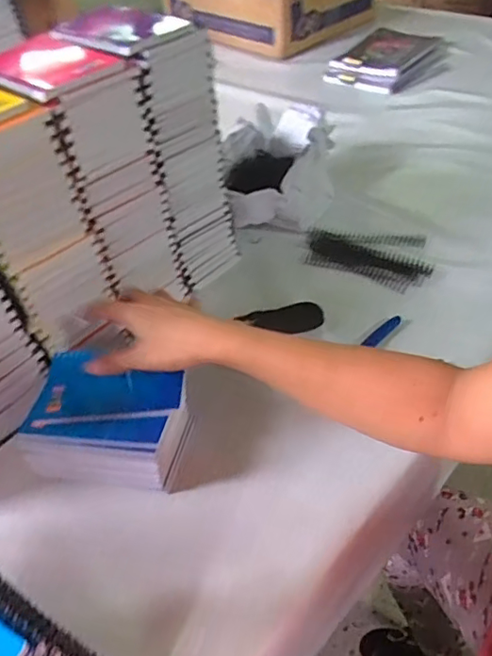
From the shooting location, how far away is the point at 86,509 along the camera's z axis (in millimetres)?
489

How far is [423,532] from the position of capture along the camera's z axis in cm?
63.0

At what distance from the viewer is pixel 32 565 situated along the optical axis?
0.460 meters

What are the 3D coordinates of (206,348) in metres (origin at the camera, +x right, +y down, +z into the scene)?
(-0.030, 0.016, 0.430)

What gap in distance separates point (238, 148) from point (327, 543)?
57.0cm

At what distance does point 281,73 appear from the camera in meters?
1.121

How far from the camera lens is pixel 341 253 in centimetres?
69.8

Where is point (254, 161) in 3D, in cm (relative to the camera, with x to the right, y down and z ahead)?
(1.3, -24.4, 81.4)

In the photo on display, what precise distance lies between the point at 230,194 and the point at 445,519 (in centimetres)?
47.3

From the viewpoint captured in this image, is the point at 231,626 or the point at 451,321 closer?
the point at 231,626

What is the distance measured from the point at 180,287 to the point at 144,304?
0.208 m

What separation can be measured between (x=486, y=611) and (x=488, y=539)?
0.077 meters

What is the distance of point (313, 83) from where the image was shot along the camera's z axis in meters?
1.076

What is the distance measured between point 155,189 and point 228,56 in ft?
2.589

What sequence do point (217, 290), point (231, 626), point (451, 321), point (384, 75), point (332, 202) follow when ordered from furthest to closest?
point (384, 75), point (332, 202), point (217, 290), point (451, 321), point (231, 626)

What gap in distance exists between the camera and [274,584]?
425mm

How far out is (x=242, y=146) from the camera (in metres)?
0.800

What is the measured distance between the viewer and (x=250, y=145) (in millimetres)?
802

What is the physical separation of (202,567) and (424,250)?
459mm

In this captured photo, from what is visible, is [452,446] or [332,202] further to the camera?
[332,202]

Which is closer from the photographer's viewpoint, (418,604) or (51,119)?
(51,119)

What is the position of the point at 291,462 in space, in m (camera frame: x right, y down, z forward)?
(0.043, 0.125, 0.494)

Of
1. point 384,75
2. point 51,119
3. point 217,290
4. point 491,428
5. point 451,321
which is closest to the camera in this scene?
point 491,428
